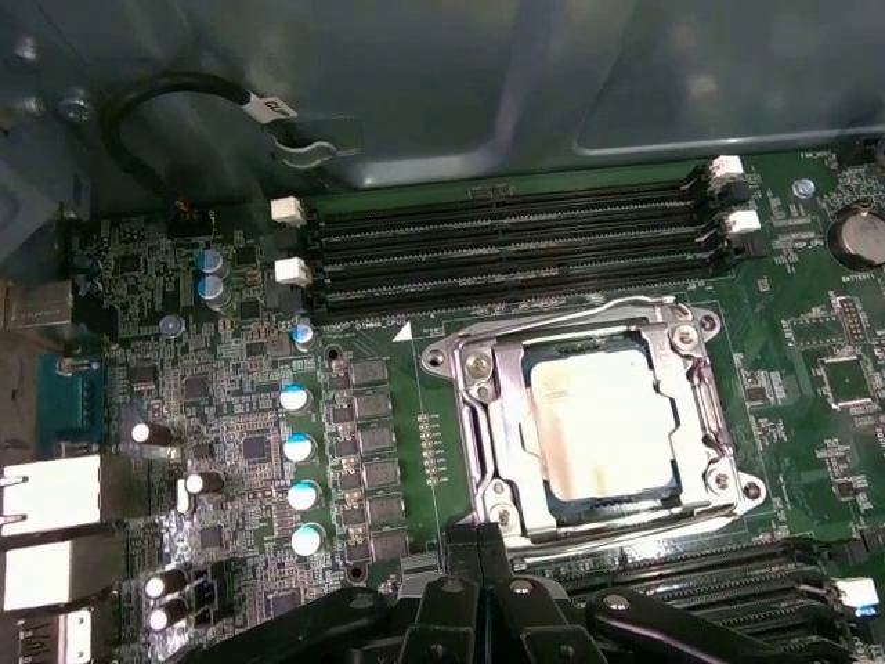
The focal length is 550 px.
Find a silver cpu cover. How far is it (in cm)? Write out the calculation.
Location: (598, 443)
Opposite edges: (465, 449), (719, 405)
Span in the image = √((719 − 465)² + (449 − 405)²) = 258 px
True span ≈ 8.3 cm
Distance from the camera = focal length × true span / span in the image = 550 × 8.3 / 258 = 17.7 cm
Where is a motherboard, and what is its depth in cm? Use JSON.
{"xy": [318, 422], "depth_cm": 17.0}
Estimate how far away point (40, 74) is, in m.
0.120
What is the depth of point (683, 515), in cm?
16.7
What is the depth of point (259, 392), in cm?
17.1
